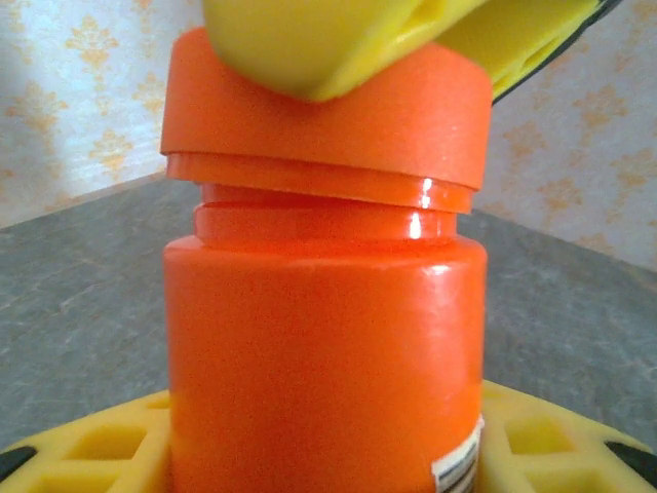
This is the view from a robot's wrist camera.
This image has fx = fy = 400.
### What's the spatial distance between the spot at pixel (94, 145) and the orange pill bottle near (323, 359)? I need it in inches.
around 21.5 inches

### Quick one: depth of the orange pill bottle near (323, 359)? I need it in inches.
around 2.0 inches

### Which one is deeper in the image, the spot at pixel (583, 311) or the spot at pixel (139, 388)?
the spot at pixel (583, 311)

### How far away does the spot at pixel (60, 262) sit from the point where this was shot? I need it in inches.
around 14.5 inches

### depth from camera for the spot at pixel (601, 408)
I need it in inches.
around 11.8 inches

### How long would a straight line from the spot at pixel (139, 388) to the spot at pixel (583, 311) be? I need it in inches.
around 16.1 inches

### Next: depth of the spot at pixel (94, 145) minus depth of the spot at pixel (67, 456). I need it in inches.
around 17.2 inches

